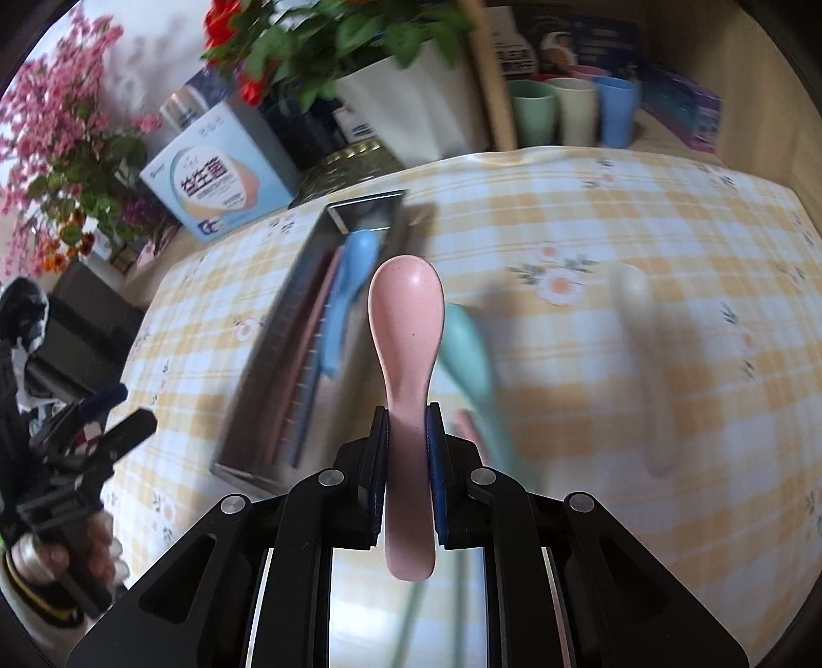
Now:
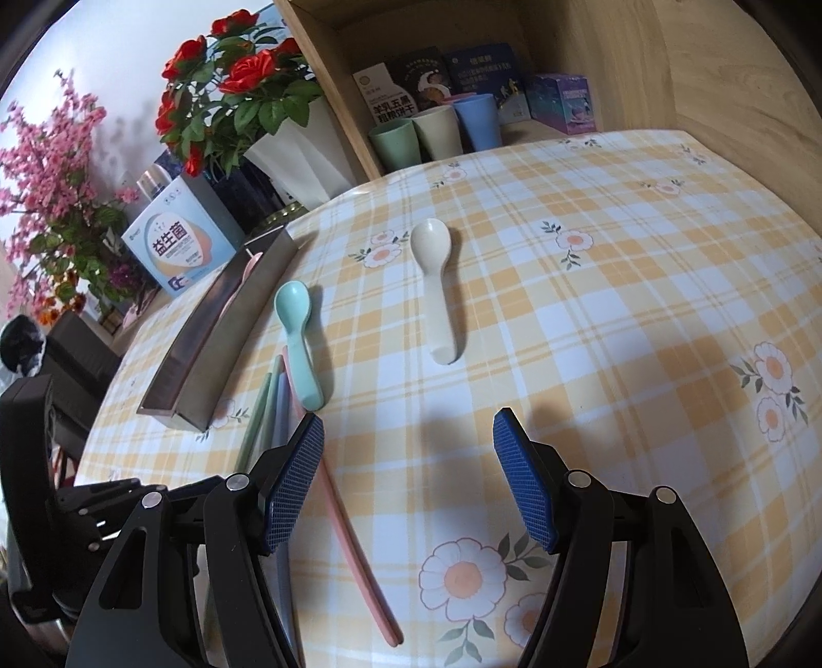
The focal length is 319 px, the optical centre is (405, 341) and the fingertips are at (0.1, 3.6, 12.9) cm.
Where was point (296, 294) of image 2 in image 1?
[463, 335]
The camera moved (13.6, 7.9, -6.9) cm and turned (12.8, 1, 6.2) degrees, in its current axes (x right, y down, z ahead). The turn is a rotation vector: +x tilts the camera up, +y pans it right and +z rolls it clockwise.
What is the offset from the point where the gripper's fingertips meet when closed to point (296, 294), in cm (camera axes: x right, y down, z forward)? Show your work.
Match in image 1: (463, 335)
Lens distortion: small
Corrected for the turn = (463, 335) rotated by (-12.8, -1, -6.2) degrees = (461, 401)
Shift in x = 461 - 296 = 165 px
Pixels from centre = 461 - 405 = 56 px
Depth = (focal length · move right - pixels from centre · move ahead) / shift = (319 · 13.6 - 56 · (-6.9)) / 165 = (4338.4 - (-386.4)) / 165 = 4724.8 / 165 = 28.6 cm
Right of the camera ≈ -10.4 cm
Down from the camera ≈ -4.4 cm
From the fingertips = (right, down, depth) - fingertips = (-10.4, -4.4, 28.6) - (0.1, 3.6, 12.9) = (-10.5, -8.0, 15.7) cm
Between the fingers? no
